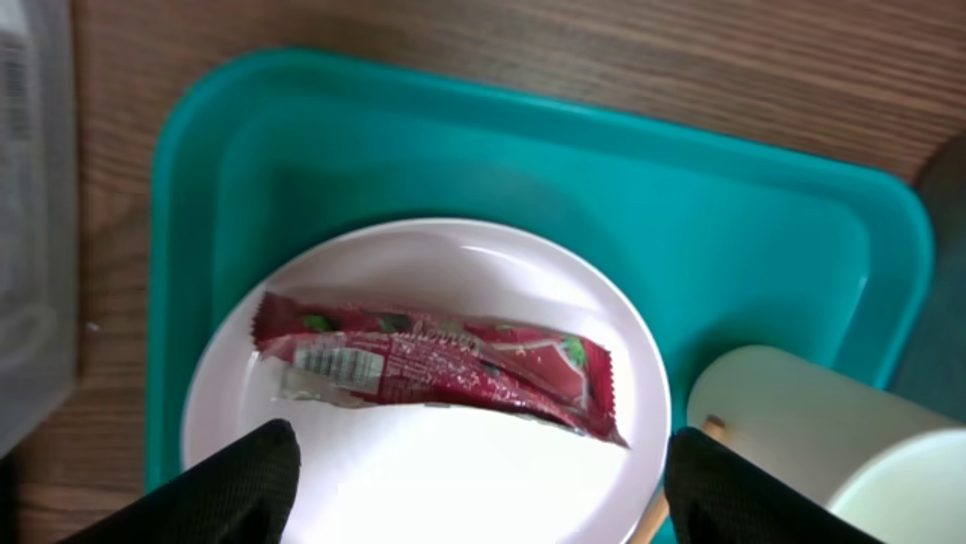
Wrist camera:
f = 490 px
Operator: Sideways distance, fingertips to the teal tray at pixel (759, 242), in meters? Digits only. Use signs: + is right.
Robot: 0.118
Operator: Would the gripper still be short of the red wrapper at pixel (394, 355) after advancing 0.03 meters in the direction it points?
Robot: Yes.
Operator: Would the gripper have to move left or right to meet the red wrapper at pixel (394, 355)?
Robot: left
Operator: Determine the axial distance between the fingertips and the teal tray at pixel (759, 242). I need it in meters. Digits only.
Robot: 0.122
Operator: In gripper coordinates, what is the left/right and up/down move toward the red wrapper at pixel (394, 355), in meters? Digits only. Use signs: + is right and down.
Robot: (-0.028, 0.022)
